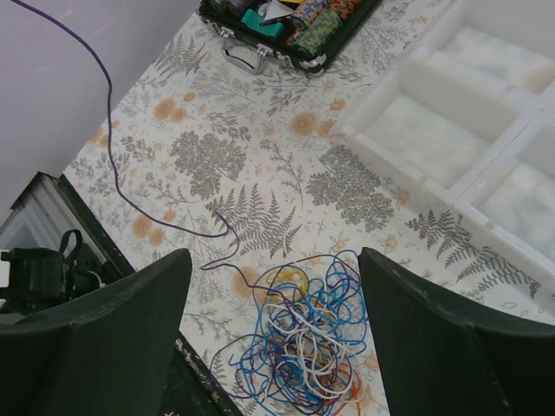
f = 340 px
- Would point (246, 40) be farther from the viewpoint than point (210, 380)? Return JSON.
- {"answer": true}
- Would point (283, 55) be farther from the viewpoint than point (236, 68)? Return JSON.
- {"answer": false}
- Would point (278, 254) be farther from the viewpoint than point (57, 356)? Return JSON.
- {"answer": true}
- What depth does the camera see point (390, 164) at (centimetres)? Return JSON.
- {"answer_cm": 35}
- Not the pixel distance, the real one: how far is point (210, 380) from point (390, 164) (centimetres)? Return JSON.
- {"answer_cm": 34}
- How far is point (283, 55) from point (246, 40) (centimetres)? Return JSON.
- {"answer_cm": 9}
